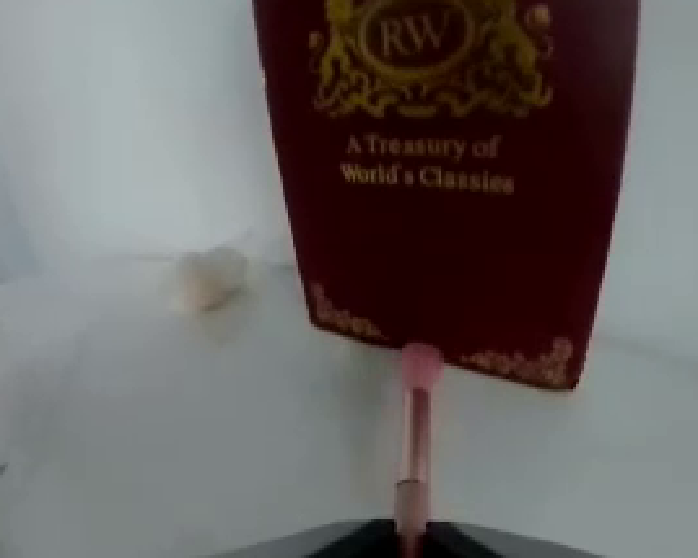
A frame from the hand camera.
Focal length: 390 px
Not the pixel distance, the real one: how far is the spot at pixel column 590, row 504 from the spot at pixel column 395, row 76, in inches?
7.0
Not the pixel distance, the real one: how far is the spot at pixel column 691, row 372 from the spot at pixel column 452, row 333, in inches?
5.2
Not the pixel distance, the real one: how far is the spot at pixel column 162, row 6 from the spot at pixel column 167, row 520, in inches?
13.8
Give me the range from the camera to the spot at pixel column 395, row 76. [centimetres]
14.5
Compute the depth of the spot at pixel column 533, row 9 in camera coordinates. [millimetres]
107
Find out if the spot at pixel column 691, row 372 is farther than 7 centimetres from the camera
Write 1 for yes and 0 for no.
1
